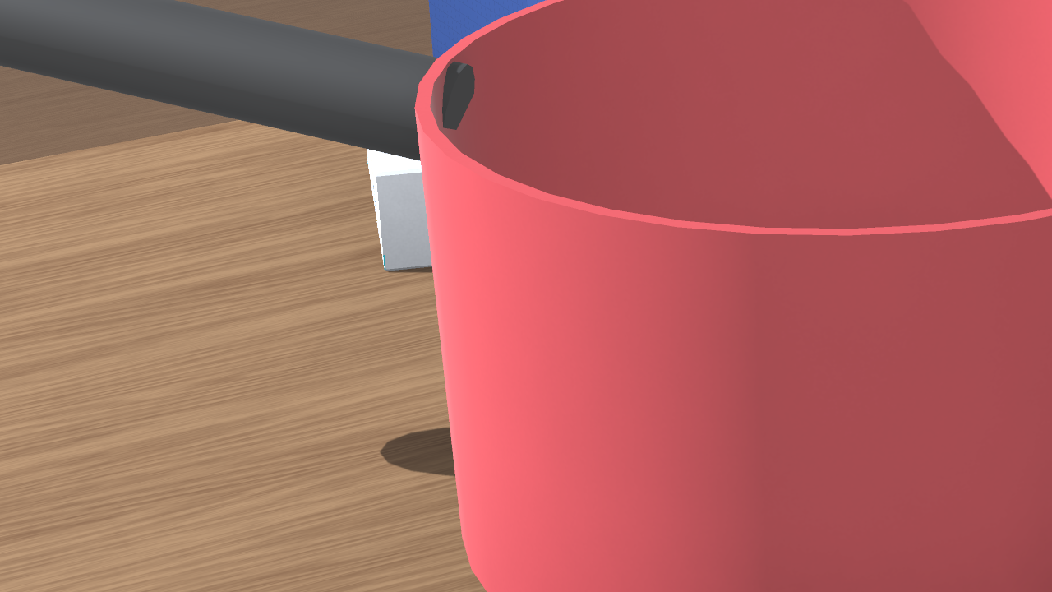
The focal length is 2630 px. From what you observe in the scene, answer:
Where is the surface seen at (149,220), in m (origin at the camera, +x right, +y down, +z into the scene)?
(-0.105, -0.021, 0.732)

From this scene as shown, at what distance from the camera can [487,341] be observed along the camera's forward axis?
0.492 meters

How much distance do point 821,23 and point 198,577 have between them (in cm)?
18.8

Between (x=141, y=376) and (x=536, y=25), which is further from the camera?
(x=141, y=376)

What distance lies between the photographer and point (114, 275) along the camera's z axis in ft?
2.282

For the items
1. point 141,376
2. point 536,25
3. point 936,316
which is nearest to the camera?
point 936,316

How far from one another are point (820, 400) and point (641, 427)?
0.034 metres

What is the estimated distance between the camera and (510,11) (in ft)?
11.394

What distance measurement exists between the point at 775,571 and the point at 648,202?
152mm

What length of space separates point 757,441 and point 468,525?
0.302ft

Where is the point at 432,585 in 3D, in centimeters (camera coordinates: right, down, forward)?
(-1.9, 5.8, 53.2)

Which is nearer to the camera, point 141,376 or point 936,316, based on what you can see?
point 936,316

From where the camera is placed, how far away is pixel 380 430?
599mm

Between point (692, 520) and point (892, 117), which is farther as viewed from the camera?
point (892, 117)

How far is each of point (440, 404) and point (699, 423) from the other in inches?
6.19

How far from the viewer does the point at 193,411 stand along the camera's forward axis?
0.615 metres

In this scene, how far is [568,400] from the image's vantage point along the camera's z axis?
47.7 centimetres

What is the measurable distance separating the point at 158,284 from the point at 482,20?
9.576 feet

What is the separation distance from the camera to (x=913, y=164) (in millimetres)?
606

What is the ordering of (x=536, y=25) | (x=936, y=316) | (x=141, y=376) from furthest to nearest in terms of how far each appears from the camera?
(x=141, y=376) > (x=536, y=25) > (x=936, y=316)

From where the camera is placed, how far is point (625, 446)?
18.56 inches

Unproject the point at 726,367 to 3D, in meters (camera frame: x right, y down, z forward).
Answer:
(0.035, 0.012, 0.455)

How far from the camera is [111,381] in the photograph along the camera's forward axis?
0.634 meters
